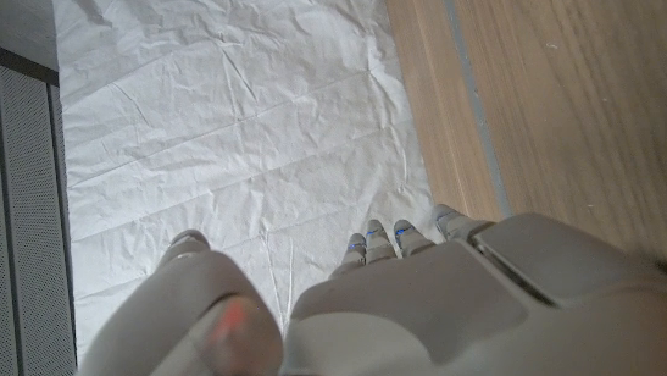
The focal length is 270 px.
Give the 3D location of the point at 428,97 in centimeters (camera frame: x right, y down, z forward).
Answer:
(13.7, -12.1, 40.4)

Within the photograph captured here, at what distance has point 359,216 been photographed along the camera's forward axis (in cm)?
53.0

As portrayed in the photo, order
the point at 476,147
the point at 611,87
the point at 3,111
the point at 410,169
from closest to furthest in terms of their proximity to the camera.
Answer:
the point at 611,87 → the point at 476,147 → the point at 410,169 → the point at 3,111

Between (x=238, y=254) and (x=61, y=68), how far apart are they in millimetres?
672

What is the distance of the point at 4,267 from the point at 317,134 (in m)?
1.397

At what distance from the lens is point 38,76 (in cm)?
125.3

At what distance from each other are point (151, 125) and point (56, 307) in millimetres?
1152

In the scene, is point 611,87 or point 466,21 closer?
point 611,87

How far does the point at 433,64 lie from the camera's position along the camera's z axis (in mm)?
350

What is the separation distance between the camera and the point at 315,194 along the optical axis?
544 millimetres

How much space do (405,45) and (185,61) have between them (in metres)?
0.490

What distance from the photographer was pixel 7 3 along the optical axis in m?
0.972

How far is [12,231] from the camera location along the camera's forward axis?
1.043 metres

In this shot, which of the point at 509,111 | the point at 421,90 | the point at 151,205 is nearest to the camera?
the point at 509,111

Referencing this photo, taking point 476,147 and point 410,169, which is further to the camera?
point 410,169

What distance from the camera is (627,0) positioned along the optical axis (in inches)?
4.50

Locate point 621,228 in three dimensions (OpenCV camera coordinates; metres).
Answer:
(0.138, 0.018, 0.137)

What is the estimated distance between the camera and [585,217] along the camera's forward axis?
0.158 metres

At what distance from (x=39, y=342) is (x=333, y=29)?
5.239 feet

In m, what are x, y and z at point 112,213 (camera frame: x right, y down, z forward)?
(-0.518, 0.054, 0.605)

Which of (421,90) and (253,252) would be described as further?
(253,252)

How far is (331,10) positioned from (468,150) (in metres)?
0.430

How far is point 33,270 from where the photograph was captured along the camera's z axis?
3.554 ft
